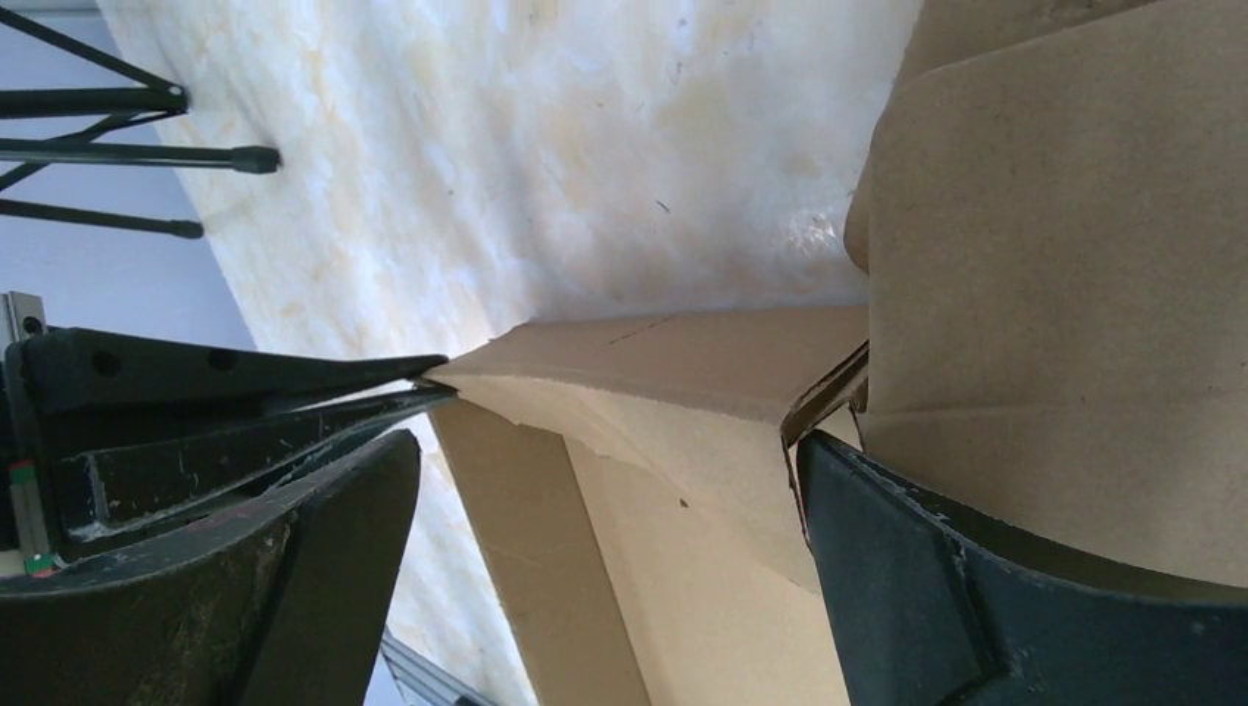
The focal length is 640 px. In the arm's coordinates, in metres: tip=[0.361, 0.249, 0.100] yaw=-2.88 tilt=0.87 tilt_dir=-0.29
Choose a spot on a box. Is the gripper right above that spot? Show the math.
Box: at (621, 430)
Where the gripper would land: (656, 418)
Offset right in the picture ≈ -0.018 m
Offset up in the picture ≈ -0.015 m
Picture right, in the arm's axes = (cos(yaw), sin(yaw)) = (cos(-2.88), sin(-2.88)) = (-0.966, -0.259)
Picture up, in the arm's axes = (-sin(yaw), cos(yaw)) = (0.259, -0.966)
Move = offset right × picture right + offset up × picture up = -0.018 × (-0.966, -0.259) + (-0.015) × (0.259, -0.966) = (0.014, 0.019) m
Goal = tip + move = (0.361, 0.249) + (0.014, 0.019) = (0.375, 0.268) m
Length of the move = √(0.014² + 0.019²) = 0.024 m
Lined up (within 0.02 m)? 0.024 ≥ 0.02, so no
